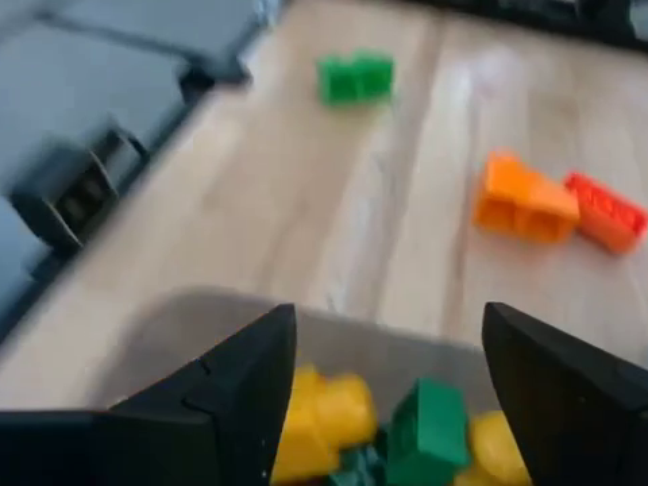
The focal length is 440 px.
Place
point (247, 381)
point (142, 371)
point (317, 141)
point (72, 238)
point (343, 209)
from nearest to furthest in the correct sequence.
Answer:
point (247, 381) < point (142, 371) < point (72, 238) < point (343, 209) < point (317, 141)

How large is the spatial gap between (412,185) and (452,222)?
0.144 ft

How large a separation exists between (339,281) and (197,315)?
119 mm

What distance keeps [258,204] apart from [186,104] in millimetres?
132

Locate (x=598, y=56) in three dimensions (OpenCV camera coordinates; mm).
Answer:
(315, -214, 482)

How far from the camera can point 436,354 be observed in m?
0.164

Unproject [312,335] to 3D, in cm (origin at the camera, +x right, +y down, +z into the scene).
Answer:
(-0.4, 3.6, 17.1)

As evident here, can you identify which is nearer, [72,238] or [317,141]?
[72,238]

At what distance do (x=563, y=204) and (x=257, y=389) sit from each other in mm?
275

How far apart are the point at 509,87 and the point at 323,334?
37.2 centimetres

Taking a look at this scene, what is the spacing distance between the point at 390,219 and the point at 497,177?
7.9 centimetres

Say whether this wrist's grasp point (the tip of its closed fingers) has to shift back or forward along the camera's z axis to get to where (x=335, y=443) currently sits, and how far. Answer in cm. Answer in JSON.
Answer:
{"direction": "forward", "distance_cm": 6.1}

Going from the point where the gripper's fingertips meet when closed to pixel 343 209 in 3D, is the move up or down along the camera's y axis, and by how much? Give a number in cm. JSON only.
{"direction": "up", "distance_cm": 4.3}

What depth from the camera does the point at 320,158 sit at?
1.128 feet

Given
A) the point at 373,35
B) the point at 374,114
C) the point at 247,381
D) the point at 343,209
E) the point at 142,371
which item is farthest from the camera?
the point at 373,35

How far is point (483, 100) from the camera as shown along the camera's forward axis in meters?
0.410

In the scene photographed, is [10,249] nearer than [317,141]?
Yes

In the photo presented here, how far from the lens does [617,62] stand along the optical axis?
47.6 cm

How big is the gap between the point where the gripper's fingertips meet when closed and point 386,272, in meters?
0.173

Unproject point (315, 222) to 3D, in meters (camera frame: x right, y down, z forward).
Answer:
(-0.006, -0.014, 0.303)

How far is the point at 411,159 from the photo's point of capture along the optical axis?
1.146ft

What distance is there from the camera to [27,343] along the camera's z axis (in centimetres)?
23.9

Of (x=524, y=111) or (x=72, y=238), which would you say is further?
(x=524, y=111)

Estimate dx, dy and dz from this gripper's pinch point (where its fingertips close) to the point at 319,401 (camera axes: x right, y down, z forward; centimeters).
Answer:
(-1.8, 4.3, 6.3)

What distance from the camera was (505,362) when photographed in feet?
0.296

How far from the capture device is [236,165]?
0.334 m

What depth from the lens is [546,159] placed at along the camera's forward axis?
36.1cm
